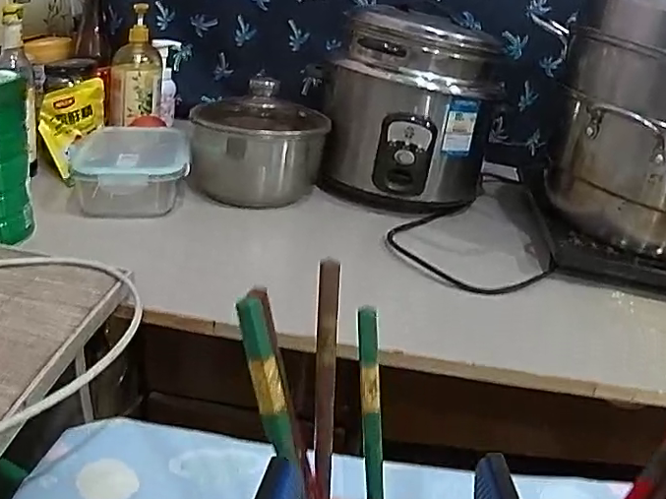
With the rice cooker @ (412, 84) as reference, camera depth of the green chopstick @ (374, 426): closer.
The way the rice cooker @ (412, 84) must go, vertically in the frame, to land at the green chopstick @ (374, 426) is down.
